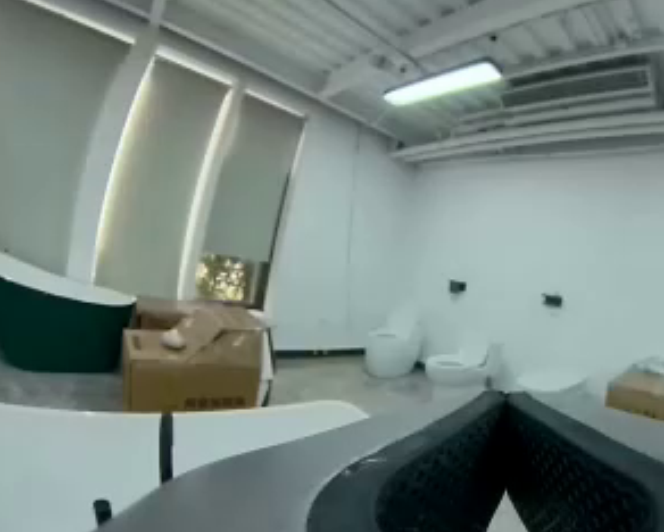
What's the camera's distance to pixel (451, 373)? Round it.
257 centimeters
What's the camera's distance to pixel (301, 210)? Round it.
375 centimeters
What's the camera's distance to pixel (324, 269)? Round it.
390 centimeters
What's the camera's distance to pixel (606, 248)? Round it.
212 centimeters
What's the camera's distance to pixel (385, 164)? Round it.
413 centimeters
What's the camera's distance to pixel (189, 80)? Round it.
313 centimeters
